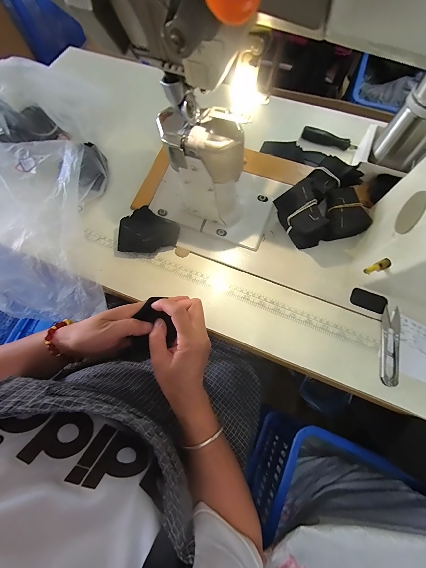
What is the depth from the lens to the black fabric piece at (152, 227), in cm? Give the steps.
Edge pixels: (118, 230), (179, 229)
True span across the line of sight ≈ 10.4 cm
Apparent span = √((179 − 118)² + (230 − 229)²) = 61 px
Focal length ≈ 240 px
Depth = focal length × true span / apparent span = 240 × 10.4 / 61 = 40.9 cm
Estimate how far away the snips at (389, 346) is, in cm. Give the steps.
Edge pixels: (393, 309), (390, 387)
True span across the line of sight ≈ 11.3 cm
Apparent span = √((393 − 390)² + (387 − 309)²) = 78 px
Depth = focal length × true span / apparent span = 240 × 11.3 / 78 = 34.8 cm
